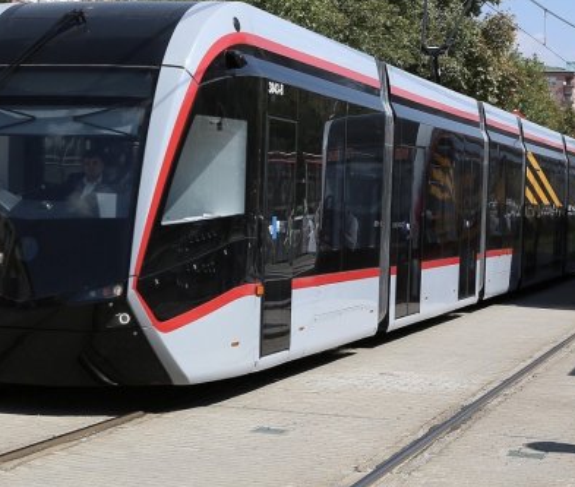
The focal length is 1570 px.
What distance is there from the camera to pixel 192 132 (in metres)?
11.6

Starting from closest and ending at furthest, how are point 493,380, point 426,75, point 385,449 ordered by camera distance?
1. point 385,449
2. point 493,380
3. point 426,75

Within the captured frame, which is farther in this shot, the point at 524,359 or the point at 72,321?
the point at 524,359

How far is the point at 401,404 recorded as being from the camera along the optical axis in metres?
13.1

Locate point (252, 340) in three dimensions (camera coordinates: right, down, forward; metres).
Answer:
(-0.29, 0.79, 12.76)

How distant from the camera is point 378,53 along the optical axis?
47.9 m

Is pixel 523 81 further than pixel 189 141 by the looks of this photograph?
Yes

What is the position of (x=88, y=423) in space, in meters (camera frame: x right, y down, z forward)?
(-1.48, 1.34, 11.61)

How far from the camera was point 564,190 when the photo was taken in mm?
32066

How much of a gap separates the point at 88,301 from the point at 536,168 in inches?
717

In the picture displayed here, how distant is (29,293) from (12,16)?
234 cm

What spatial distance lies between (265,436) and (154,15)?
10.9ft

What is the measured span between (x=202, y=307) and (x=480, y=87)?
49.9 metres

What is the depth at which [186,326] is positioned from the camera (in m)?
11.7

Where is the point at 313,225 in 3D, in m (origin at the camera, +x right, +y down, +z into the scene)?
(0.24, -0.16, 14.19)

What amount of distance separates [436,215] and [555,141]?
40.2 feet

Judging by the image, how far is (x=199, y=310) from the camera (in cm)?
1182

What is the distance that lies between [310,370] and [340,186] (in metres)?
1.92

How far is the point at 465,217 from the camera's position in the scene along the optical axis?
21751 mm

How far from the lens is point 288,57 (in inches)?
537

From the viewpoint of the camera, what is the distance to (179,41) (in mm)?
11657

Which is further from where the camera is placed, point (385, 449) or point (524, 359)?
point (524, 359)

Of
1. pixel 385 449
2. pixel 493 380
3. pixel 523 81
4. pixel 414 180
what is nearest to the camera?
pixel 385 449
